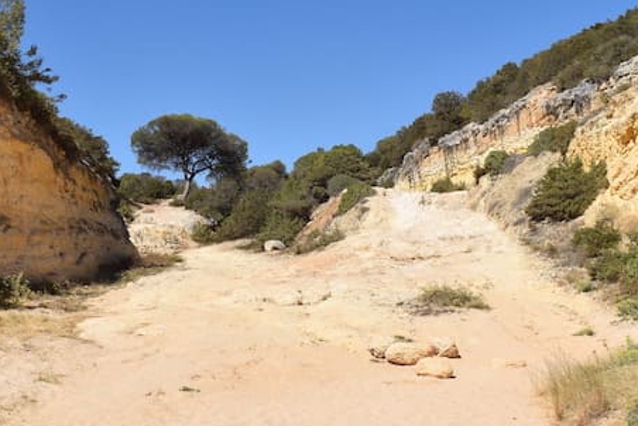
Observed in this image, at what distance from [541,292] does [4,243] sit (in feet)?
39.2

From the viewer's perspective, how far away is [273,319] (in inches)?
506

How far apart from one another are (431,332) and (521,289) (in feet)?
11.9

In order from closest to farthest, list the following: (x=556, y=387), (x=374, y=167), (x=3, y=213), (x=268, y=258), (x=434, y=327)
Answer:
1. (x=556, y=387)
2. (x=434, y=327)
3. (x=3, y=213)
4. (x=268, y=258)
5. (x=374, y=167)

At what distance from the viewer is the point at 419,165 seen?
121 feet

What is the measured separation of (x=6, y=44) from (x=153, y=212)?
2384 centimetres

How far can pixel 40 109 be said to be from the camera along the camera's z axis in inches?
681

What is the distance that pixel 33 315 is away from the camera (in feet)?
40.1

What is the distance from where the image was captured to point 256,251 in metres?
27.3

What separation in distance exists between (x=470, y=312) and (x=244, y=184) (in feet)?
111

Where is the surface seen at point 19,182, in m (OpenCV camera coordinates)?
(-7.33, -0.75, 15.17)

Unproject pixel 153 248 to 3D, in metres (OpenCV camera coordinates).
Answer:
(-7.85, 1.68, 29.66)

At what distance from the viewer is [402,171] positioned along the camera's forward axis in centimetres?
3909

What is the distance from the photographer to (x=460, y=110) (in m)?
42.2

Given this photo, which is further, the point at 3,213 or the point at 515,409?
the point at 3,213

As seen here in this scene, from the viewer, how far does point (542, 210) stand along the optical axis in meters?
18.2

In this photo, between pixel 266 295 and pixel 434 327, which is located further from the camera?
pixel 266 295

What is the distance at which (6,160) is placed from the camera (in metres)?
14.8

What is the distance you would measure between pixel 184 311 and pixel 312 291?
10.2ft

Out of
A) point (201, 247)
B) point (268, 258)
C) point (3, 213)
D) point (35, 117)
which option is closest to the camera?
point (3, 213)

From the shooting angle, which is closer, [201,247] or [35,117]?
[35,117]

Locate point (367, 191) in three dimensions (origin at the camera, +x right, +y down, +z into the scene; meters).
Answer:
(2.19, -1.02, 28.60)

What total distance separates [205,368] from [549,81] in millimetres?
28366
